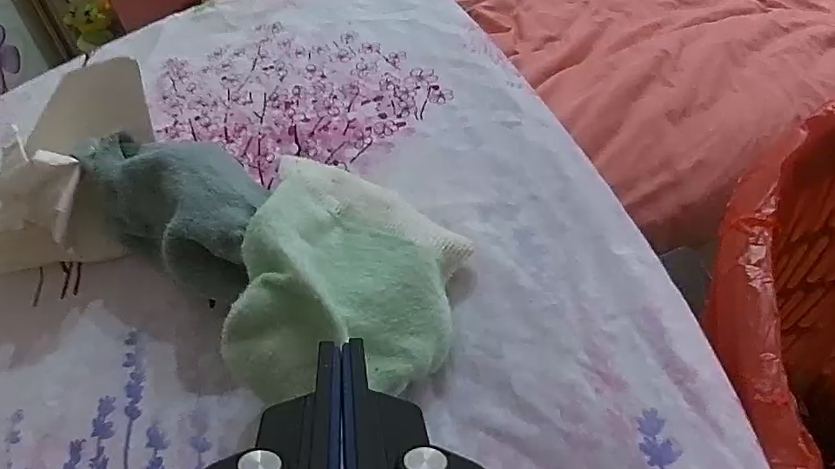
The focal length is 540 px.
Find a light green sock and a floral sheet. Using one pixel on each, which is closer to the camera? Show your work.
Light green sock: pixel (341, 260), depth ~ 12.7 cm
Floral sheet: pixel (7, 397), depth ~ 17.2 cm
Depths: 12.7 < 17.2
Closer to the camera: light green sock
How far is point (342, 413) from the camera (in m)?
0.10
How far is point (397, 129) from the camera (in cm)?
22.1
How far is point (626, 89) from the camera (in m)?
0.58
